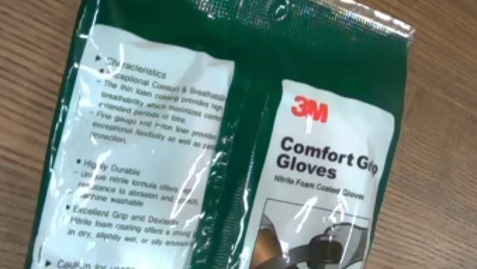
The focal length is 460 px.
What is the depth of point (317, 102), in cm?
18.8
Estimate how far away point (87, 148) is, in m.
0.155
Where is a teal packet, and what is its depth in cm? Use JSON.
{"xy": [230, 104], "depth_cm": 17.2}
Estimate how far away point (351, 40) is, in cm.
20.3
